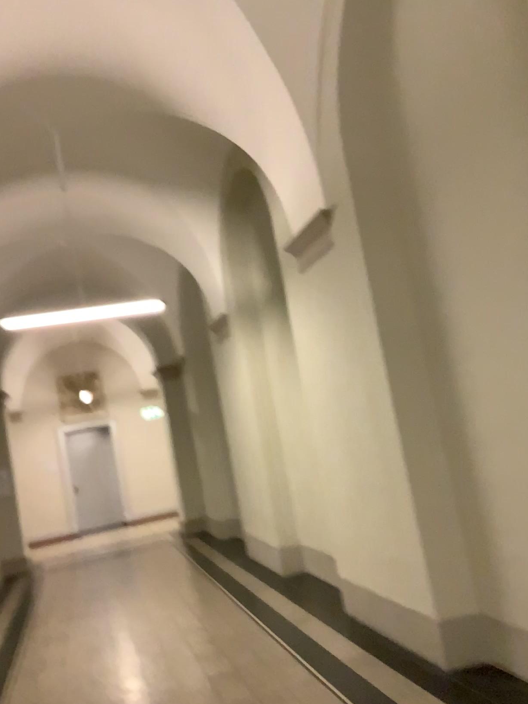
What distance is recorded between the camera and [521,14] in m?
3.20

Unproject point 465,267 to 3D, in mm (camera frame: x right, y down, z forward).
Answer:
(1124, -468, 3876)

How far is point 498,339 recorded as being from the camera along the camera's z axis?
3670 millimetres

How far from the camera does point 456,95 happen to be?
3.72 m

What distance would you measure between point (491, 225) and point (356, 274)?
125 centimetres

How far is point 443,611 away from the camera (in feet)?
13.6

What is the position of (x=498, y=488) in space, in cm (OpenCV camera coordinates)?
(131, 76, 387)

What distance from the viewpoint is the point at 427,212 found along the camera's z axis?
4.23 metres

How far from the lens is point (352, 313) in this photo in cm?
487

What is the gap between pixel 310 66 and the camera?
462 centimetres

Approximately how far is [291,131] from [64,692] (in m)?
4.30

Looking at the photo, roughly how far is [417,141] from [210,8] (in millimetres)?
1666

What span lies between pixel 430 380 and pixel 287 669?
7.36 feet

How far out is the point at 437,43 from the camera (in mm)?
3826

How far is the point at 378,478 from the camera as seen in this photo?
15.9 feet

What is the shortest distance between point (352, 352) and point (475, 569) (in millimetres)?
1659

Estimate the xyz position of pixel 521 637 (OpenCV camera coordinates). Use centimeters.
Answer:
(143, 159, 385)
